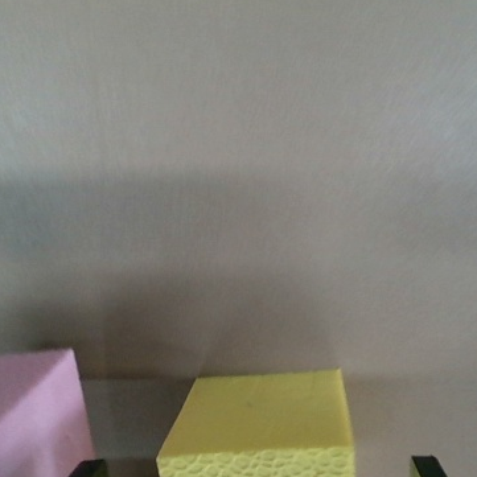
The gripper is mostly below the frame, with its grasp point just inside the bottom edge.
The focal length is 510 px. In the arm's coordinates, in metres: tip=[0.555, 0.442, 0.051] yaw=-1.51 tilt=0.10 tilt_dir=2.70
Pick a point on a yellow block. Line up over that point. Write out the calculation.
Yellow block: pixel (256, 457)
Spot straight below the gripper: (260, 466)
Gap right in the image ≈ -0.001 m
Gap up in the image ≈ 0.008 m
Image right, in the arm's axes = (cos(yaw), sin(yaw)) = (cos(-1.51), sin(-1.51)) = (0.061, -0.998)
Image up, in the arm's axes = (-sin(yaw), cos(yaw)) = (0.998, 0.061)
Move = gap right · image right + gap up · image up = -0.001 · (0.061, -0.998) + 0.008 · (0.998, 0.061) = (0.008, 0.001) m
New position = tip + move = (0.555, 0.442) + (0.008, 0.001) = (0.563, 0.443) m
Length of the move = √(0.008² + 0.001²) = 0.008 m
Lined up before moving (within 0.02 m)? 0.008 < 0.02, so yes
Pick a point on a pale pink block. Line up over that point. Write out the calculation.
Pale pink block: pixel (1, 434)
Spot straight below the gripper: (260, 466)
Gap right in the image ≈ -0.072 m
Gap up in the image ≈ 0.020 m
Image right, in the arm's axes = (cos(yaw), sin(yaw)) = (cos(-1.51), sin(-1.51)) = (0.061, -0.998)
Image up, in the arm's axes = (-sin(yaw), cos(yaw)) = (0.998, 0.061)
Move = gap right · image right + gap up · image up = -0.072 · (0.061, -0.998) + 0.020 · (0.998, 0.061) = (0.016, 0.073) m
New position = tip + move = (0.555, 0.442) + (0.016, 0.073) = (0.571, 0.515) m
Length of the move = √(0.016² + 0.073²) = 0.075 m
Lined up before moving (within 0.02 m)? 0.075 ≥ 0.02, so no
